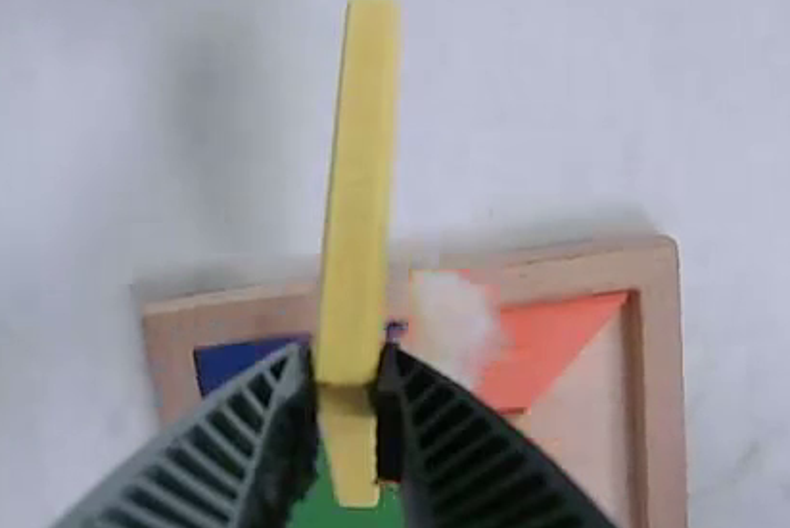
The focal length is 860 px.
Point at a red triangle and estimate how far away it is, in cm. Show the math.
Pixel: (545, 333)
Endpoints: (511, 307), (570, 362)
Apparent size = √((570 − 511)² + (362 − 307)²) = 81 px
Physical size ≈ 2.0 cm
Distance = focal length × physical size ÷ apparent size = 860 × 2.0 ÷ 81 = 21.2 cm
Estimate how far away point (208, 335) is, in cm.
20.0
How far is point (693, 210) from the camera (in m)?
0.20
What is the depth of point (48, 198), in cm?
19.6
